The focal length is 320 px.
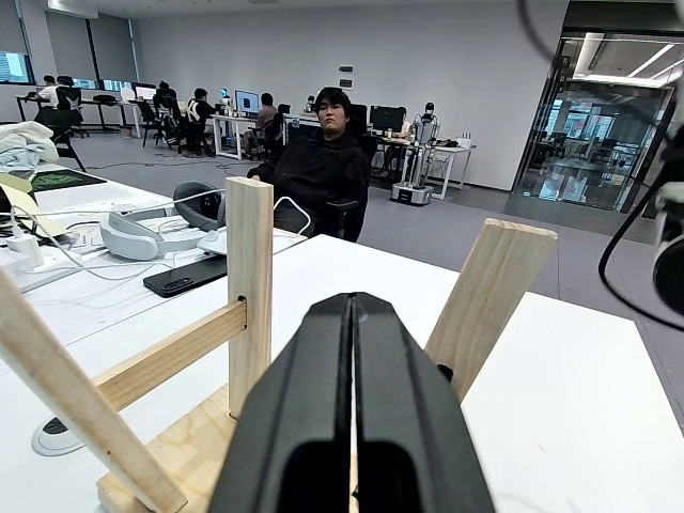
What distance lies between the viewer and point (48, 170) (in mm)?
1177

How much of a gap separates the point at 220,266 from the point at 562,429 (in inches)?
23.00

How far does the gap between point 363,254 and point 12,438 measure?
606mm

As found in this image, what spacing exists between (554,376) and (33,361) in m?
0.51

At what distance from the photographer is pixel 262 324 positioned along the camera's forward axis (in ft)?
0.76

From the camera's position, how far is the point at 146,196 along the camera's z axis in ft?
3.32

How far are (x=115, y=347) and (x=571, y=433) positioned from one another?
1.796ft

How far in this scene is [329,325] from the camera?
7.8 cm

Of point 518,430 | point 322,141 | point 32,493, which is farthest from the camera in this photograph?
point 322,141

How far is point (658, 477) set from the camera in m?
0.31

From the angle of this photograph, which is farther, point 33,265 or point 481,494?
point 33,265

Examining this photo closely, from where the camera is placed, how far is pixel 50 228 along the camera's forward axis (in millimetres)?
705

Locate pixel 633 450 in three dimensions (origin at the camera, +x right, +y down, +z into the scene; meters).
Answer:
(0.301, 0.180, 0.340)

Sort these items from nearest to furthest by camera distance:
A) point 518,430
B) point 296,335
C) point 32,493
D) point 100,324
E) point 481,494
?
point 481,494, point 296,335, point 32,493, point 518,430, point 100,324

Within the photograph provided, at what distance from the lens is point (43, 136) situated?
1.24 meters

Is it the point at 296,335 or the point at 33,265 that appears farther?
the point at 33,265

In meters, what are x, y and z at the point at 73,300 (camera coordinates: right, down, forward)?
(-0.425, 0.031, 0.500)

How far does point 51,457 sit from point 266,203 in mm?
305

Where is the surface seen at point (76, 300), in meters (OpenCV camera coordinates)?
(-0.421, 0.031, 0.501)

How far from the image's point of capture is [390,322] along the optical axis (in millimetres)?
77

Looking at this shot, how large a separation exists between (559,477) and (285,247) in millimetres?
617

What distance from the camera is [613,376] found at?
444 mm

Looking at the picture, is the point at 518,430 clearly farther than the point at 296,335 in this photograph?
Yes
